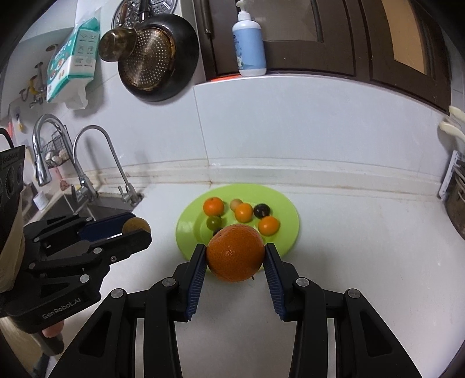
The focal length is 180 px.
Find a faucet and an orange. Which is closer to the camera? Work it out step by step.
Faucet: at (131, 196), depth ≈ 44.6 cm
Orange: at (236, 249), depth ≈ 10.0 cm
Comparison: 10.0 < 44.6
Closer to the camera: orange
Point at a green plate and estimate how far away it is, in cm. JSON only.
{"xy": [192, 231], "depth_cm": 31.6}
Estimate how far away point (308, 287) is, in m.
0.069
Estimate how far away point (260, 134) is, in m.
0.370
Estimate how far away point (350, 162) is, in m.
0.349
